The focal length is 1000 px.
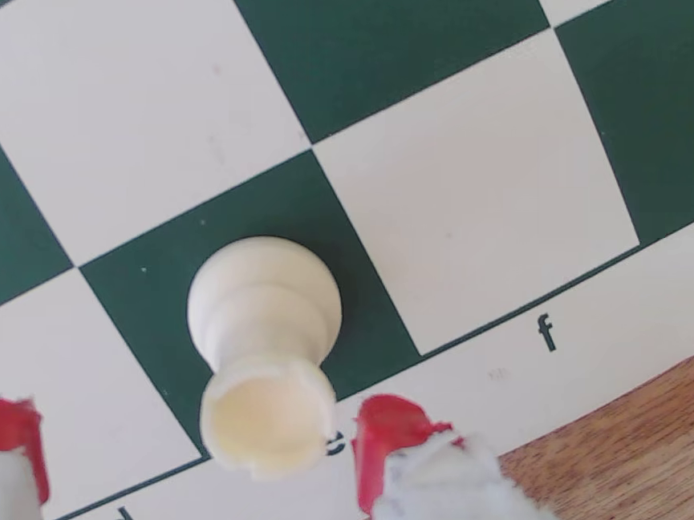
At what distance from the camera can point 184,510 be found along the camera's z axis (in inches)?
5.89

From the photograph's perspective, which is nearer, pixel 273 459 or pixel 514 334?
pixel 273 459

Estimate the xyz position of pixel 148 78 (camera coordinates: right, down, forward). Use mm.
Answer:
(-25, -23, 124)

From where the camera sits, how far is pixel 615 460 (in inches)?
6.13

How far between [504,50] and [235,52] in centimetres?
3.5

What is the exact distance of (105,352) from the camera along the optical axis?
0.451 feet

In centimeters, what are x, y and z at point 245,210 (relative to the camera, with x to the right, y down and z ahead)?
(-1.3, -0.7, 13.2)

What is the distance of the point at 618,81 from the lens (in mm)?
130

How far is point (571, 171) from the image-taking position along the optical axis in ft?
0.44

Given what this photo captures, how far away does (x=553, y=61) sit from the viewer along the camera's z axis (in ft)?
0.42

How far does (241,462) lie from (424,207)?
0.05 meters

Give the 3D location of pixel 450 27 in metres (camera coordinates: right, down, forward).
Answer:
(0.014, -0.030, 0.125)

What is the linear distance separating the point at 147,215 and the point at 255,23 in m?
0.03

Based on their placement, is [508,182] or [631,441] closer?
[508,182]

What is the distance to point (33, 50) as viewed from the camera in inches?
4.74

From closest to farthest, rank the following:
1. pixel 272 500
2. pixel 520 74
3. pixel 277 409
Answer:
pixel 277 409, pixel 520 74, pixel 272 500

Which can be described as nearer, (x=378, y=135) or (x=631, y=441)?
(x=378, y=135)

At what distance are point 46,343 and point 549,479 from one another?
0.08m

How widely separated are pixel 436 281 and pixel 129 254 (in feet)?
0.14

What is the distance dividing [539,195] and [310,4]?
1.62 inches

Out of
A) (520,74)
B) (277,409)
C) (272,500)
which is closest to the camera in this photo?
(277,409)

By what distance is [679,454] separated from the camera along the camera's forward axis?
15.7cm

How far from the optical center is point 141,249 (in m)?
0.13
